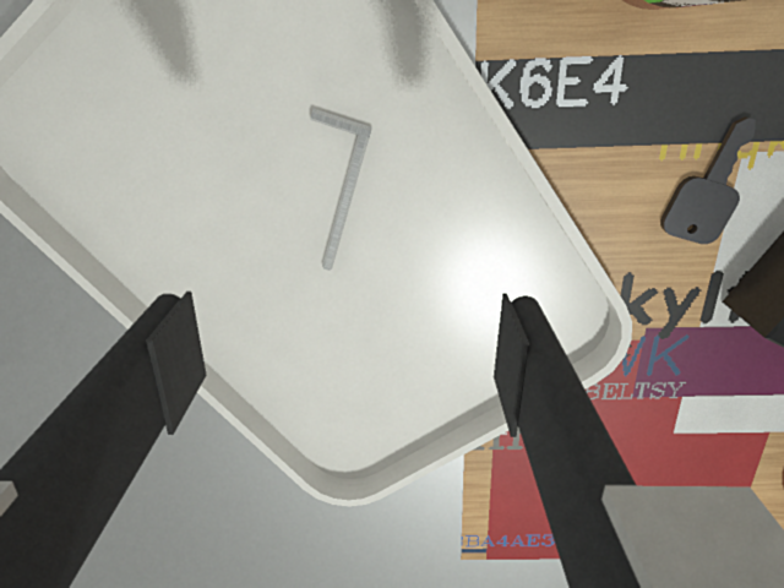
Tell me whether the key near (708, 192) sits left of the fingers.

No.

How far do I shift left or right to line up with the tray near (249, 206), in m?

0.047 m to the left.

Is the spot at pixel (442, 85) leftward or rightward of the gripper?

Right.

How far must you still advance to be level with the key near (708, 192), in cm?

9.8 cm.

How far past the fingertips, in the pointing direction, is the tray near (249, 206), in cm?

10.2 cm.

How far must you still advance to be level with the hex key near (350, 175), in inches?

3.8 in.

